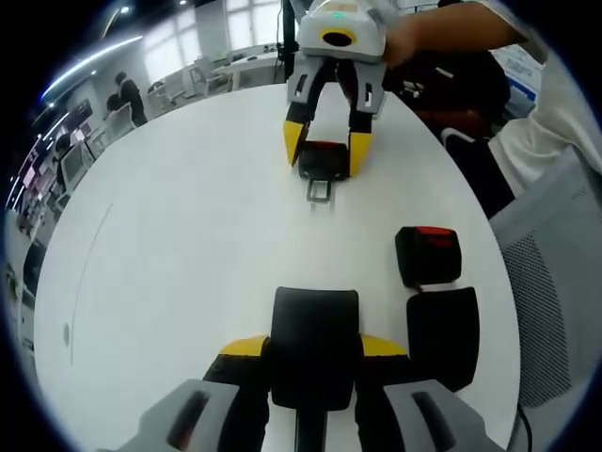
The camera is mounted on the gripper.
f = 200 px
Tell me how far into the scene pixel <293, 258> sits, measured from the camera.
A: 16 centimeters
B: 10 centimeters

A: 16 centimeters

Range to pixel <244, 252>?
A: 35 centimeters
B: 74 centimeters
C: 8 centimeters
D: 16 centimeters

D: 16 centimeters

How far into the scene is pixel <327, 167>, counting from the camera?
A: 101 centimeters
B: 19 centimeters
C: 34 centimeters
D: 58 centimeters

B: 19 centimeters

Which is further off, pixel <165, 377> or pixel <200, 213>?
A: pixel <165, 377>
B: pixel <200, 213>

B: pixel <200, 213>

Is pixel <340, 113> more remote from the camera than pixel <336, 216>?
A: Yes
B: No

A: Yes

